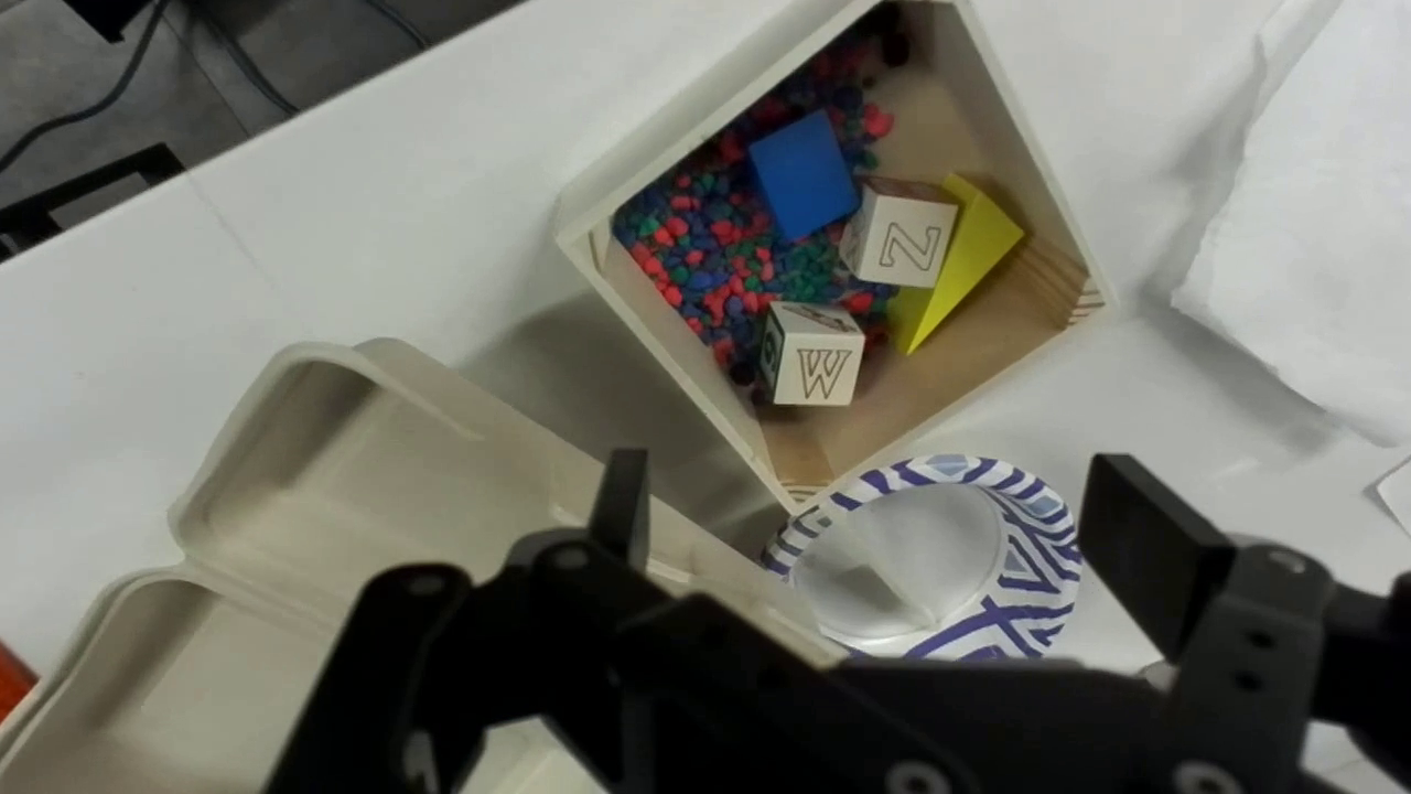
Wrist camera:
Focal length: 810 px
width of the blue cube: 0.030m.
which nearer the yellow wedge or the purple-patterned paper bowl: The yellow wedge.
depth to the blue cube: 0.273m.
